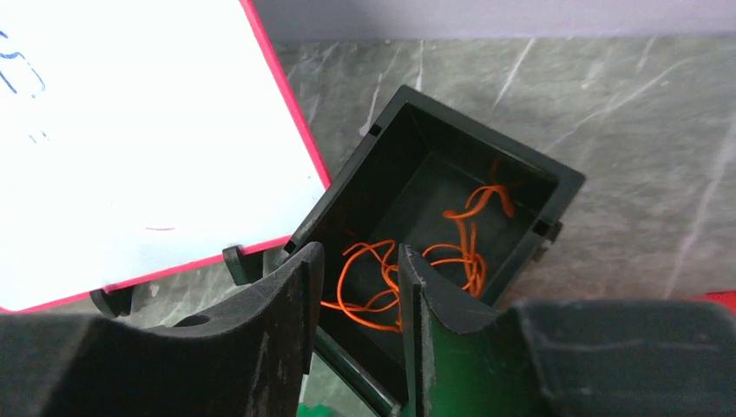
Q1. The whiteboard at <161, 167> never gets reached by a sideways scan starting at the image centre if the scan goes which way, right or left?
A1. Right.

Q2. Panning which way, right or left, would be sensible if you want the whiteboard at <161, 167> centred in the shot?
A2. Left.

